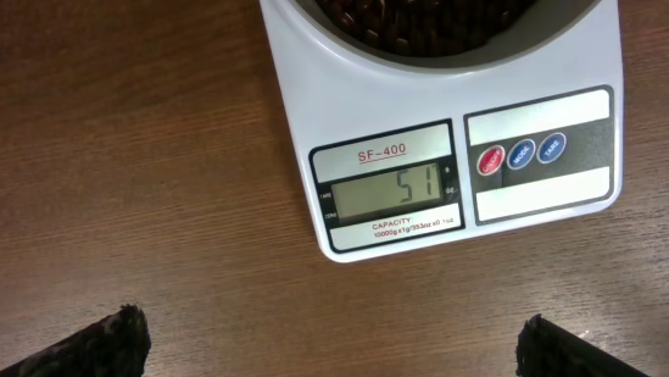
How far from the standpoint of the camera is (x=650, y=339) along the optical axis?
21.9cm

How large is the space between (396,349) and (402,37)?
169mm

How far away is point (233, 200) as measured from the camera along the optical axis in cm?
21.6

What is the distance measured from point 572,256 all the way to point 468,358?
81mm

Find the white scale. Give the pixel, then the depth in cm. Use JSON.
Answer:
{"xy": [546, 189], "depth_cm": 19.1}

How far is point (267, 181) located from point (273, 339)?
0.305 ft

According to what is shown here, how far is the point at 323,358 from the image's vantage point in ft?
0.751

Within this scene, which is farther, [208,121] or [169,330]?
[169,330]

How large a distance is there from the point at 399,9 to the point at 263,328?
0.185 metres

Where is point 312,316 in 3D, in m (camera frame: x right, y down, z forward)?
(-0.013, 0.073, 0.225)

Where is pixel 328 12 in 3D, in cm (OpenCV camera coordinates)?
(-0.3, -8.3, 18.9)

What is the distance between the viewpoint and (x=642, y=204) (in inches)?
8.14

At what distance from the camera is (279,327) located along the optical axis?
0.227 meters

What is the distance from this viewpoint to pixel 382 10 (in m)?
0.189

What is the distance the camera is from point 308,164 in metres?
0.189

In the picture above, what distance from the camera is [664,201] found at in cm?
20.6

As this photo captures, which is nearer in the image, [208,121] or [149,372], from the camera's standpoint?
[208,121]

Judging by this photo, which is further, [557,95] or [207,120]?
[207,120]
